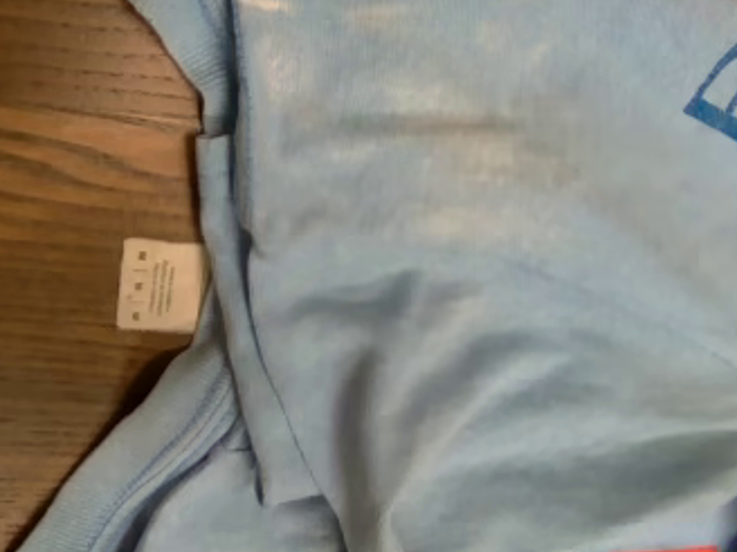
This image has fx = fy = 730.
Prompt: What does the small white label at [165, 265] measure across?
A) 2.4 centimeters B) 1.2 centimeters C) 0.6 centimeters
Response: A

